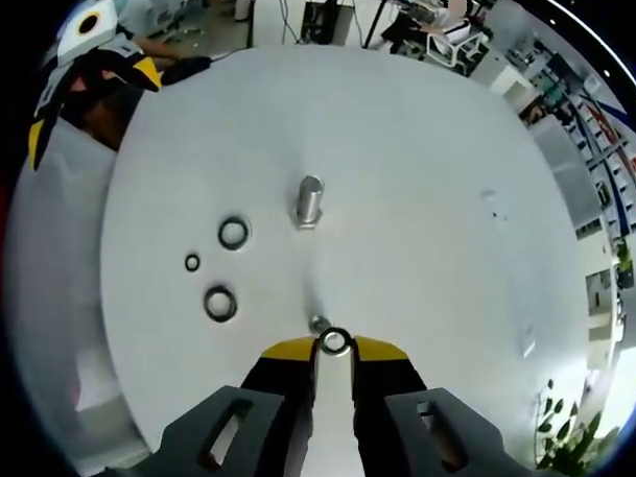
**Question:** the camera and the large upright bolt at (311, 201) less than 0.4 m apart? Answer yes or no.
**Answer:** yes

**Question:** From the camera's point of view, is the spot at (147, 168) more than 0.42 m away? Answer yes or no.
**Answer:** no

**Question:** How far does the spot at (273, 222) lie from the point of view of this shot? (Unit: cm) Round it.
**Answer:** Around 22 cm.

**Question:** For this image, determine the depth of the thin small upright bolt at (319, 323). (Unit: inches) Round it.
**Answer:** I'd say 8 in.

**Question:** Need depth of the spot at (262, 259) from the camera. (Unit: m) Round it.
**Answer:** 0.21 m from the camera.

